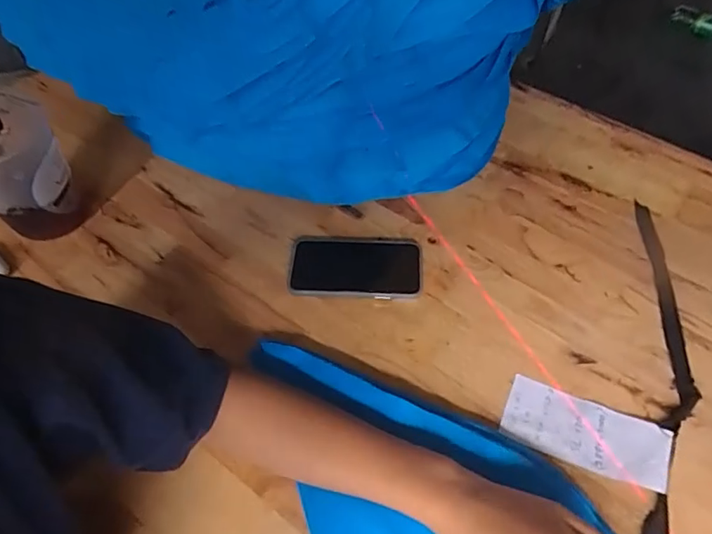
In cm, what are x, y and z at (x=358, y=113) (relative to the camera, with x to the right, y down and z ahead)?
(0.3, -16.5, 56.1)

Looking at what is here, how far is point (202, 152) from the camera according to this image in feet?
1.988

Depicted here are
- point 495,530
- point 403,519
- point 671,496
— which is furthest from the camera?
point 671,496

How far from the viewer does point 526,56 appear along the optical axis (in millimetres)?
2222

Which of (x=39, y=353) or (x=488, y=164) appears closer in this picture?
(x=39, y=353)

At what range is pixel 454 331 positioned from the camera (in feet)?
1.765

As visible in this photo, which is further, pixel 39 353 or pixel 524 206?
pixel 524 206

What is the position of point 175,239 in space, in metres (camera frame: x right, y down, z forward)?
(-0.210, -0.031, 0.607)

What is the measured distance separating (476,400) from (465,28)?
1.295 ft

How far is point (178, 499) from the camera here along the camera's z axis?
445mm

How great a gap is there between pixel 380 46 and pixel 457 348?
31.4 centimetres

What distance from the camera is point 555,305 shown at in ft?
1.822

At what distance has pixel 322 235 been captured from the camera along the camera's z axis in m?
0.610

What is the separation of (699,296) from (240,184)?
21.17 inches

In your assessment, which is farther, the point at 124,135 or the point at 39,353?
the point at 124,135

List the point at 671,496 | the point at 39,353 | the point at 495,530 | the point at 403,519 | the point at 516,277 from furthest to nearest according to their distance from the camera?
the point at 516,277, the point at 671,496, the point at 403,519, the point at 495,530, the point at 39,353

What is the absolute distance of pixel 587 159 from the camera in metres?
0.680

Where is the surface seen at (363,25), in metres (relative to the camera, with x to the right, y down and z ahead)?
(0.007, -0.226, 0.489)

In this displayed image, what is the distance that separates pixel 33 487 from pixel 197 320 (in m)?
0.281

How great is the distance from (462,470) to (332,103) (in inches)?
14.62

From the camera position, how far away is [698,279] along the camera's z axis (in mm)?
574

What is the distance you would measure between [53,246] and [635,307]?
0.656 meters

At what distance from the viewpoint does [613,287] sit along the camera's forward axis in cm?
56.4
